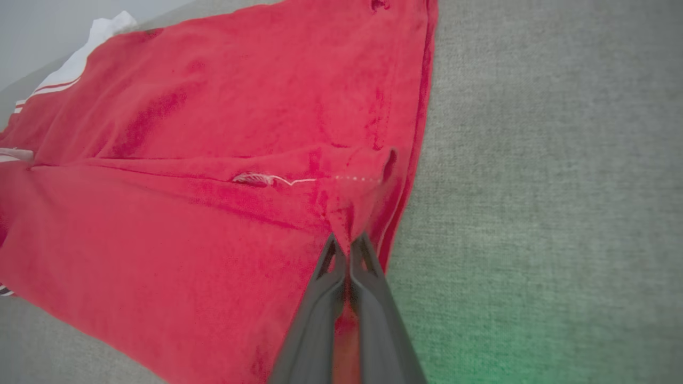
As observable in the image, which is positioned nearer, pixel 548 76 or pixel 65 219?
pixel 548 76

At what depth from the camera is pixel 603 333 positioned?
0.08 meters

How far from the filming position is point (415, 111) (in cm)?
12.3

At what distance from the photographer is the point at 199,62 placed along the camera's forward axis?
180mm

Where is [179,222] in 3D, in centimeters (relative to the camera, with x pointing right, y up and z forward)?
(-8.8, -1.7, 14.4)

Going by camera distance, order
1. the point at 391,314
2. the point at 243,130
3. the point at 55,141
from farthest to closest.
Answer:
the point at 55,141
the point at 243,130
the point at 391,314

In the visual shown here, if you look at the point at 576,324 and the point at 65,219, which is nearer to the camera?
the point at 576,324

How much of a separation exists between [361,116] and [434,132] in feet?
0.12

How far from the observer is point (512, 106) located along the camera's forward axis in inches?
4.48

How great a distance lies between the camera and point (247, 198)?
0.435 ft

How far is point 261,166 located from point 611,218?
145 millimetres

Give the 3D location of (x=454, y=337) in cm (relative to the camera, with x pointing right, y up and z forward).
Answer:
(4.3, -5.5, 9.8)

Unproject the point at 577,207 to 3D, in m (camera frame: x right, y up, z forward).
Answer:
(0.088, -0.006, 0.096)

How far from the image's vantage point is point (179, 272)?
134mm

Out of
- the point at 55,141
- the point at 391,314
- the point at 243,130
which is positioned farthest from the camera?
the point at 55,141

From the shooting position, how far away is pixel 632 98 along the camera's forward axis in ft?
0.32

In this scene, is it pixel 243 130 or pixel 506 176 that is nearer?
pixel 506 176

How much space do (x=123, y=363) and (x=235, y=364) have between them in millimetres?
85

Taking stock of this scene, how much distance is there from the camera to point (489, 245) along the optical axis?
103 millimetres

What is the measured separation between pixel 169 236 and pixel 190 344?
0.186 ft

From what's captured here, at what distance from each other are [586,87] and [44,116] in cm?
42.1

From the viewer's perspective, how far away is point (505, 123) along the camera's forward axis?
113 mm

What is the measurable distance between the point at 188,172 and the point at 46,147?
180mm
